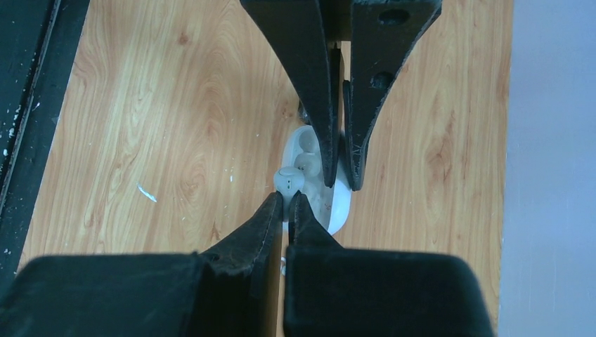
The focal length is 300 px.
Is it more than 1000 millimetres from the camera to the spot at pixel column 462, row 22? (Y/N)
N.

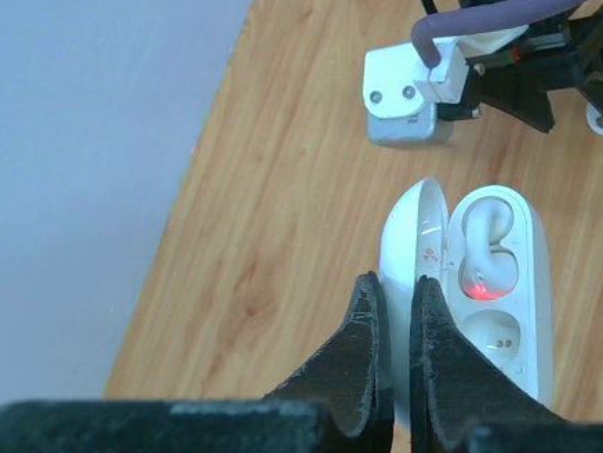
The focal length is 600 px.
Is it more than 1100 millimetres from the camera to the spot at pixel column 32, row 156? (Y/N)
N.

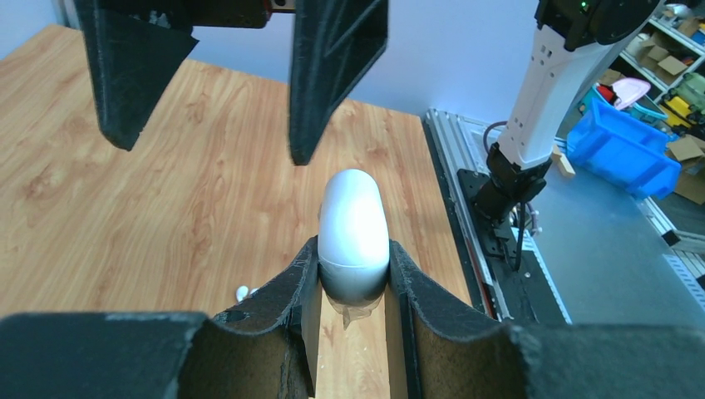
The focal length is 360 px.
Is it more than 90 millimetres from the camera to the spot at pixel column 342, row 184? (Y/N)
Y.

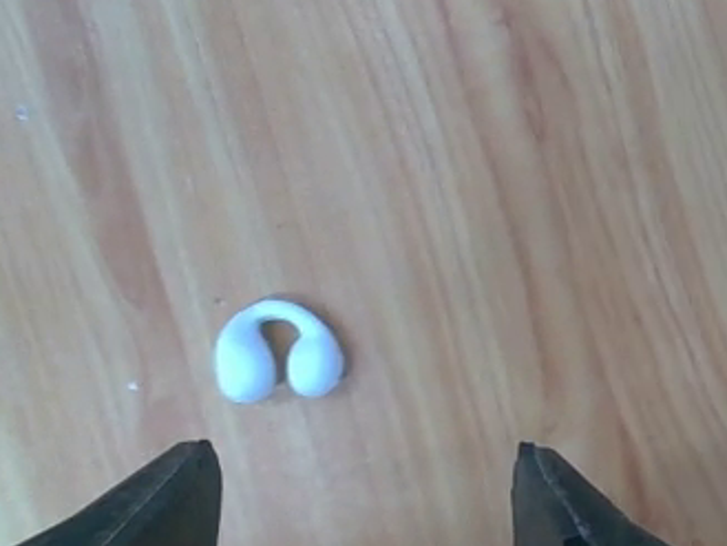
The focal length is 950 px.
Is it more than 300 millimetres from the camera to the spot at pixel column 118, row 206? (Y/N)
N.

